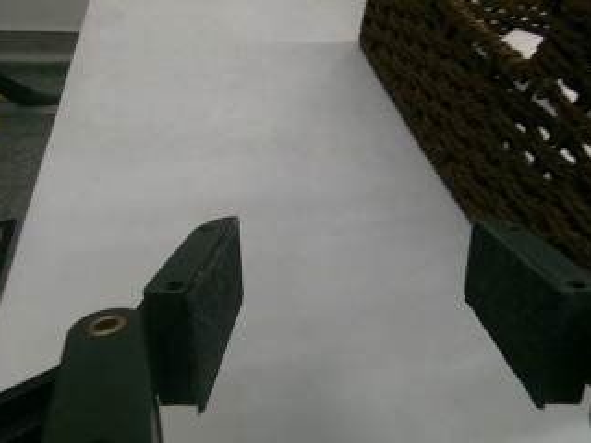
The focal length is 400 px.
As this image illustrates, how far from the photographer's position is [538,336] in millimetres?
72

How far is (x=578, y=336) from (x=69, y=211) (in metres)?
0.200

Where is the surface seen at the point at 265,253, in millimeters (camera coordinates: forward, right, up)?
(186, -14, -15)

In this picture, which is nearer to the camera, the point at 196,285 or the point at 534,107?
the point at 196,285

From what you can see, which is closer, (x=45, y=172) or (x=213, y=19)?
(x=45, y=172)

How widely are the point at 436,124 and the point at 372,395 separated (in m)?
0.148

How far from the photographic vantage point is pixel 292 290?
17.5 centimetres

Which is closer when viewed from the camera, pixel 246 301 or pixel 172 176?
pixel 246 301

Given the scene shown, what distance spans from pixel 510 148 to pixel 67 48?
1.575 metres

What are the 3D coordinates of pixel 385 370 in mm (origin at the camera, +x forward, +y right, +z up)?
(156, 35, -59)

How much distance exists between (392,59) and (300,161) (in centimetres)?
10.2

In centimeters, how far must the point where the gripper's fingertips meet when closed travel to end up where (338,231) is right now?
8.4

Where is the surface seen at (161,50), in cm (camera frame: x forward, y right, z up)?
(28.5, -9.4, 12.0)

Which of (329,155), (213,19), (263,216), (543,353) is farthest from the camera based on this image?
(213,19)

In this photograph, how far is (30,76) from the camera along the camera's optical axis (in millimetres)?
1320

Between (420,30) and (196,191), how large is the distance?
15.7cm

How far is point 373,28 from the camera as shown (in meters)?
0.284

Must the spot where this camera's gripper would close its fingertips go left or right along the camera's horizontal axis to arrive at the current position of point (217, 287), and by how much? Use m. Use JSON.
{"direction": "left", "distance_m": 0.031}

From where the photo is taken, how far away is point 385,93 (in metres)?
0.276

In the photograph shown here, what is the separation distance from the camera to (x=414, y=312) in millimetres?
173

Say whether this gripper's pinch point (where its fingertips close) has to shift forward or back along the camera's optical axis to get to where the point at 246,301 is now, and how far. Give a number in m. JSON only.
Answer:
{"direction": "forward", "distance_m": 0.058}

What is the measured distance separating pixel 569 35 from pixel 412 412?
153 millimetres

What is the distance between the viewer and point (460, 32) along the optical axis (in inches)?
7.64

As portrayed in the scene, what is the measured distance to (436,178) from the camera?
227 millimetres

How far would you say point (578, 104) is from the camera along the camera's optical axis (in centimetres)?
14.5

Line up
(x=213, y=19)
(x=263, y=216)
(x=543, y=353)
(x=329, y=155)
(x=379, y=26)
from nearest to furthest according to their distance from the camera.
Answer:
(x=543, y=353) → (x=263, y=216) → (x=329, y=155) → (x=379, y=26) → (x=213, y=19)

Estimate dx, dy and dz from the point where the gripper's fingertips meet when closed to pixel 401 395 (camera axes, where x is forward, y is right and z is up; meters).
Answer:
(0.037, 0.025, -0.059)
